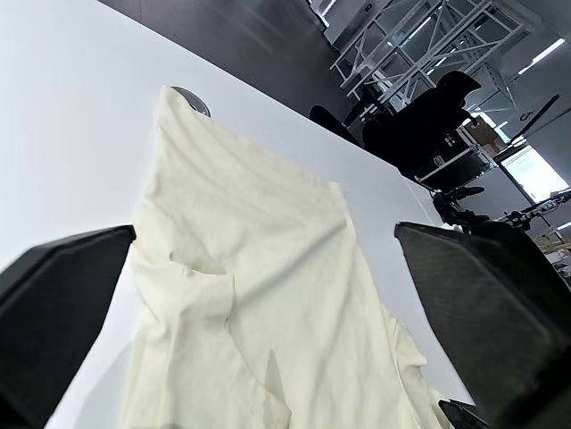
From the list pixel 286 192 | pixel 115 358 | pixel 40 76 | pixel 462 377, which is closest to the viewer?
pixel 462 377

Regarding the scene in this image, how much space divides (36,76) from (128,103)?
0.241 ft

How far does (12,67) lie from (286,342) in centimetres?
33.4

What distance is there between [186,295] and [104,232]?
0.126 m

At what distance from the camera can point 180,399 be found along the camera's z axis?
16.9 centimetres

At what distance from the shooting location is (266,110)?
1.512ft

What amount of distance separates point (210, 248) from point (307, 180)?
22.7 centimetres

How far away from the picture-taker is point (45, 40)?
0.252 meters

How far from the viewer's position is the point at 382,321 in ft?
1.140

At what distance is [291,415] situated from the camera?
212mm

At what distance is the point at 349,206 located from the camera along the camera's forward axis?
0.471 metres

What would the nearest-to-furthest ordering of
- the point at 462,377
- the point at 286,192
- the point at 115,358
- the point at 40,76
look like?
the point at 462,377 → the point at 115,358 → the point at 40,76 → the point at 286,192

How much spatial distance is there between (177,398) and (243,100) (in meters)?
0.402

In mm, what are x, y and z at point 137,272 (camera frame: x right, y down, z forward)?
(-108, 33, 198)

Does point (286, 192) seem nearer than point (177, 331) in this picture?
No

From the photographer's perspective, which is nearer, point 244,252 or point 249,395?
point 249,395

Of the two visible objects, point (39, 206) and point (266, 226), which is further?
point (266, 226)

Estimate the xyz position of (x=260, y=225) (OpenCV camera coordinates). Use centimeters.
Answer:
(-2.9, -0.2, 30.4)

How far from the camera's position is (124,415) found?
15.1 centimetres

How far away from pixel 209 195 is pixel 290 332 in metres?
0.159

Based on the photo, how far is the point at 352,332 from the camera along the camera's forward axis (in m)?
0.304

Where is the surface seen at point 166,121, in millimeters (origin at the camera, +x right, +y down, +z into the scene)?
(-132, -118, 299)

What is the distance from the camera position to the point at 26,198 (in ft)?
0.586
